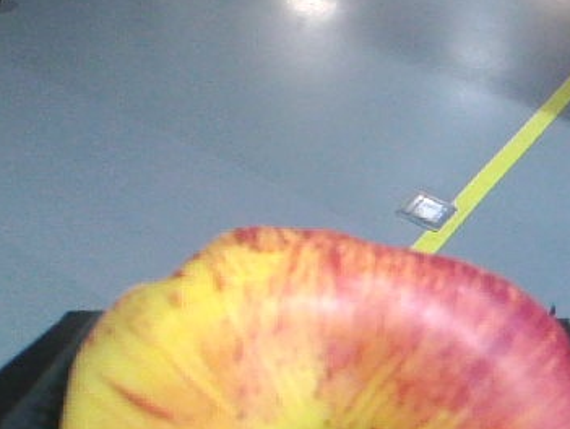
[request] Which is farther out, pixel 322,420 or pixel 229,21?
[reply] Pixel 229,21 is farther.
[request] When you look at this photo, can you tell me which of the two, pixel 359,366 or pixel 64,220, is positioned farther away from the camera that took it?
[reply] pixel 64,220
[request] What's the distance from my viewpoint to pixel 548,252 in meters? No need to be exact.
[reply] That's 1.8 meters.
[request] From this vantage point, how far off is pixel 280,324 in meters? No need to be exact.
[reply] Roughly 0.1 meters from the viewpoint.
